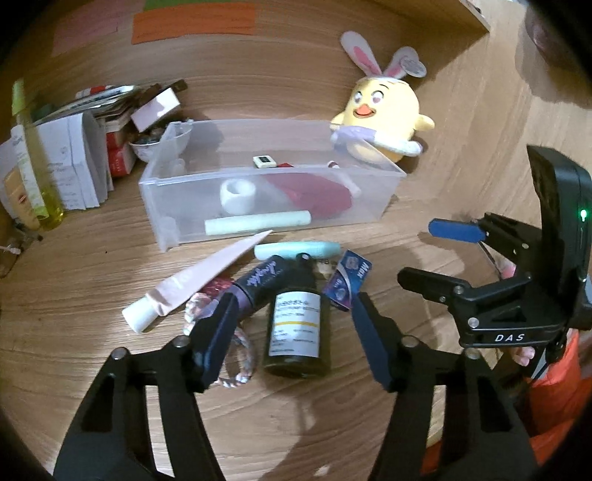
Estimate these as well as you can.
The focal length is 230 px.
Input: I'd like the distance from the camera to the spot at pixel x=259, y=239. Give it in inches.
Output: In camera coordinates, the spot at pixel x=259, y=239 has a depth of 7.7 inches.
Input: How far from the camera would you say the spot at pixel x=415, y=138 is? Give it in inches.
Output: The camera is separated from the spot at pixel x=415, y=138 by 15.3 inches.
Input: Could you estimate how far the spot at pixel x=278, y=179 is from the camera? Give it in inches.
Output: The depth of the spot at pixel x=278, y=179 is 7.3 inches.
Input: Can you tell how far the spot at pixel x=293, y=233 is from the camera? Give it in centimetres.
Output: From the lens, the spot at pixel x=293, y=233 is about 23.9 centimetres away.
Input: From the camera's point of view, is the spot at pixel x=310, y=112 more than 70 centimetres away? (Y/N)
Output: N
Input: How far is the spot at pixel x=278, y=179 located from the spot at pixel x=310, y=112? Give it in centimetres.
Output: The distance from the spot at pixel x=278, y=179 to the spot at pixel x=310, y=112 is 31.4 centimetres.
